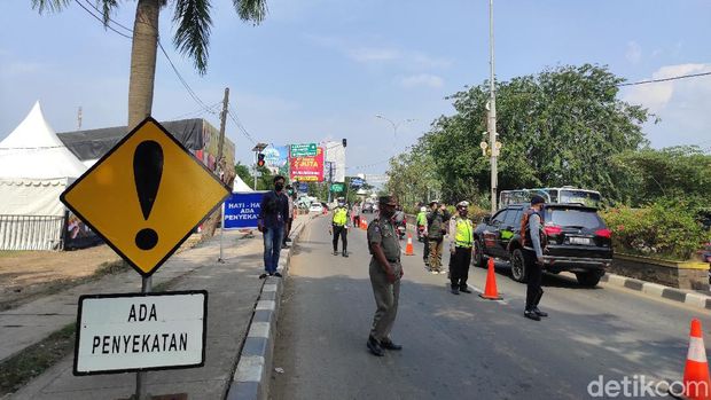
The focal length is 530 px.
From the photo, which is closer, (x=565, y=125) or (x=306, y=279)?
(x=306, y=279)

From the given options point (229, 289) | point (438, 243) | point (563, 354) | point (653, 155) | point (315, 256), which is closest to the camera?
point (563, 354)

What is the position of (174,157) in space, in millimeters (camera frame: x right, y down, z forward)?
(-1097, -258, 3250)

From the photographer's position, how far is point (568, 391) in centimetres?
480

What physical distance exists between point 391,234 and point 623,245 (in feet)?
28.8

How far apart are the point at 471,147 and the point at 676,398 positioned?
3211cm

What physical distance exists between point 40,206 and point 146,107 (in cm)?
1057

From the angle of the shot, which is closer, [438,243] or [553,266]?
[553,266]

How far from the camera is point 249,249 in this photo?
53.2 feet

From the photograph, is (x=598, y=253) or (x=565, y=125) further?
(x=565, y=125)

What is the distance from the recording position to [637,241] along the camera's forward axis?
12109mm

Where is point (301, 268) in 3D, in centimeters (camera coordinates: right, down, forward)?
(-135, 171, 1330)

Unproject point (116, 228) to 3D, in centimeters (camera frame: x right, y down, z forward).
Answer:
(-138, 16, 308)

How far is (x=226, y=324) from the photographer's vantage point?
20.6 ft

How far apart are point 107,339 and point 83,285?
698 centimetres

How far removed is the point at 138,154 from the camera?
317 centimetres

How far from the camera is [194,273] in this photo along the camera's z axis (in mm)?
10602

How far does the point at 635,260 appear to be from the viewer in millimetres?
11812

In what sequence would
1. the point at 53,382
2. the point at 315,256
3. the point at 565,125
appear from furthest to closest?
the point at 565,125
the point at 315,256
the point at 53,382

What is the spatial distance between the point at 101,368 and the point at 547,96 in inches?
1355

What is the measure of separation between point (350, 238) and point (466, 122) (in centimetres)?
1676

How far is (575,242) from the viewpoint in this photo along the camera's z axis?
1053 cm

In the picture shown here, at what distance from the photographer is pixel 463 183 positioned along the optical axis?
36.5m
